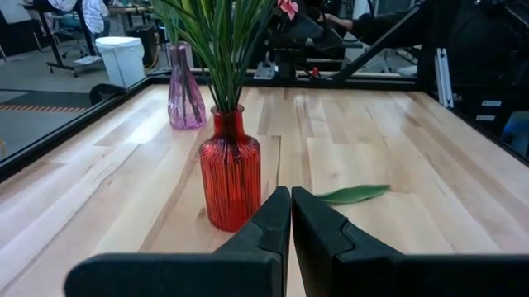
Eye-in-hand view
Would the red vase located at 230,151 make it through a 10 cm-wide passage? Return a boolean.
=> true
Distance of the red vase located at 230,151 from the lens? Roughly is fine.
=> Depth: 24 cm.
